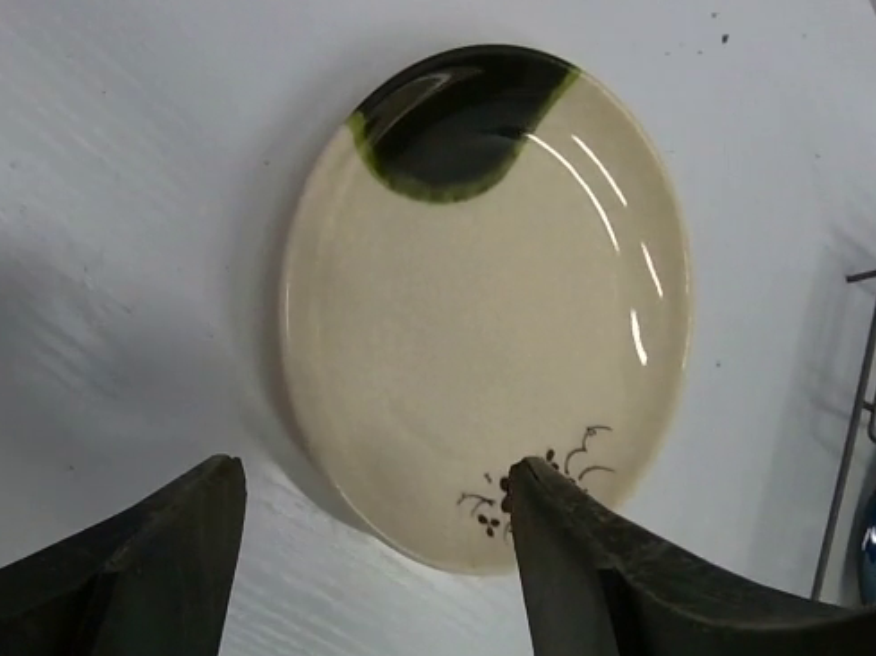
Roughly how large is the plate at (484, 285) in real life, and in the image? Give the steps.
Real span ≈ 14.6 cm
Opposite edges: (485, 47), (485, 572)
Span in pixels = 572 − 47 = 525 px
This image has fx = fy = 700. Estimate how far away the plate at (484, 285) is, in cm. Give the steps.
Distance from the camera = focal length × real span ÷ span in pixels = 700 × 14.6 ÷ 525 = 19.5 cm
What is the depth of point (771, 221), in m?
0.289
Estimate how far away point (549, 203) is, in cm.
21.8
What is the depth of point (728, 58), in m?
0.265
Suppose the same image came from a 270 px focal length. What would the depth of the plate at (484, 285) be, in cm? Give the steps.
Distance from the camera = focal length × real span ÷ span in pixels = 270 × 14.6 ÷ 525 = 7.5 cm
